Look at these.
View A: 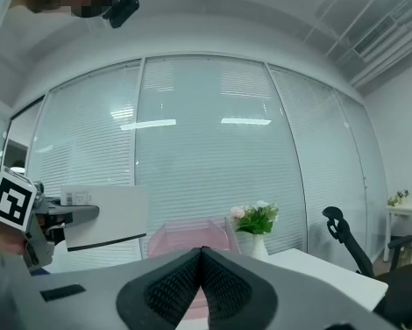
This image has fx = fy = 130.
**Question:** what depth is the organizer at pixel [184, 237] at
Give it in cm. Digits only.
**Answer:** 58.7

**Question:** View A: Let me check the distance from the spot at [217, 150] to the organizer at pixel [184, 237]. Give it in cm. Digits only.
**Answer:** 51.2

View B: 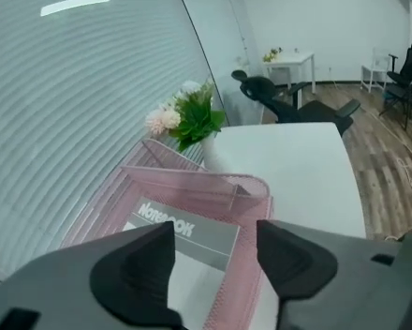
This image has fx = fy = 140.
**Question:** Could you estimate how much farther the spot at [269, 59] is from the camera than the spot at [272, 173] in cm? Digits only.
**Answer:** 120.3

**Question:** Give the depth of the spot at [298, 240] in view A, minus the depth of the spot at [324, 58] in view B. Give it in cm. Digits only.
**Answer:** -102.0

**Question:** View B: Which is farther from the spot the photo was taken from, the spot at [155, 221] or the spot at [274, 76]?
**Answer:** spot at [274, 76]

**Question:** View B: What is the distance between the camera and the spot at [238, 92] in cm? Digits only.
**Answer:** 108.7

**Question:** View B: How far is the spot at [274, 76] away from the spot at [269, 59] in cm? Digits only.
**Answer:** 59.1

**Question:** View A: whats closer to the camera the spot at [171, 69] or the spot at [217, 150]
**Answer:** spot at [217, 150]

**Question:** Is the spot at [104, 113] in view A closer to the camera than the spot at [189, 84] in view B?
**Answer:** No.

